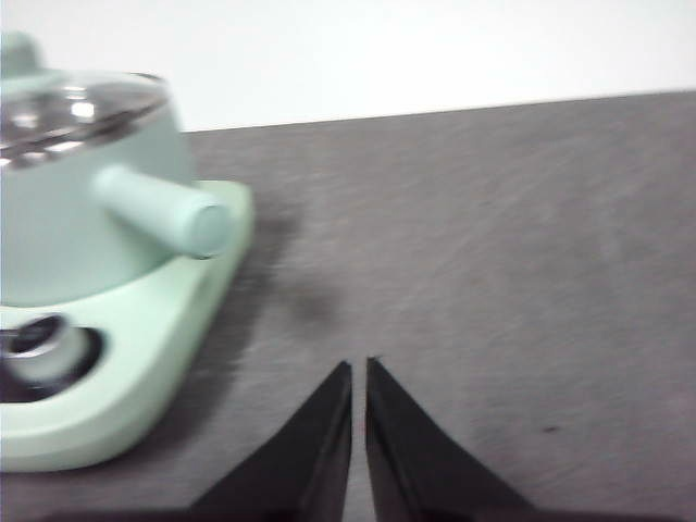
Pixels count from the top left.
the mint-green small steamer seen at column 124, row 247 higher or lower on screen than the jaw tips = Higher
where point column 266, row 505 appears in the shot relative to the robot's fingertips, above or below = Below
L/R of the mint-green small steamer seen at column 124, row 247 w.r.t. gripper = Left
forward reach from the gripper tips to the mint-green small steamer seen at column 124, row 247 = 0.16 metres
